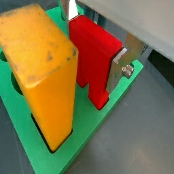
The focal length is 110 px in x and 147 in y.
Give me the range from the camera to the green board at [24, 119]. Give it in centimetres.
14.0 cm
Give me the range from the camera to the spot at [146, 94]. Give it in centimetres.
25.3 cm
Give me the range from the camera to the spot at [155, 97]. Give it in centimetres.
25.3 cm
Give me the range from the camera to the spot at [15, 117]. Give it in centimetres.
13.9 cm
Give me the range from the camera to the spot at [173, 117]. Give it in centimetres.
23.5 cm
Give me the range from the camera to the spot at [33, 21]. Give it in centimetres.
6.7 cm
